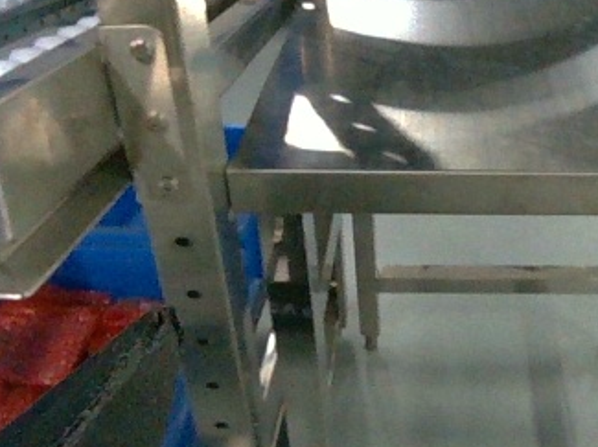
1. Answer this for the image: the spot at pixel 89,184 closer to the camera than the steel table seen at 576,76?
yes
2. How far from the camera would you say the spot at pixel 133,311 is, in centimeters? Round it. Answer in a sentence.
I'd say 99 cm.
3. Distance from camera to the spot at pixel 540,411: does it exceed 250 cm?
no
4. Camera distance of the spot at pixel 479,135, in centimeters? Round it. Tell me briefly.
Estimated at 57 cm.
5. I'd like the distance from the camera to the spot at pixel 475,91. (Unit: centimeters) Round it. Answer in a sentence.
Its depth is about 63 cm.
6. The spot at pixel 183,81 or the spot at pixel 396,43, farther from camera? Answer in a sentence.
The spot at pixel 396,43 is further away.
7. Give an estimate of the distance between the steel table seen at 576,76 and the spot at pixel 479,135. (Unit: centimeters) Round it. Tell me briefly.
Roughly 15 cm in a straight line.
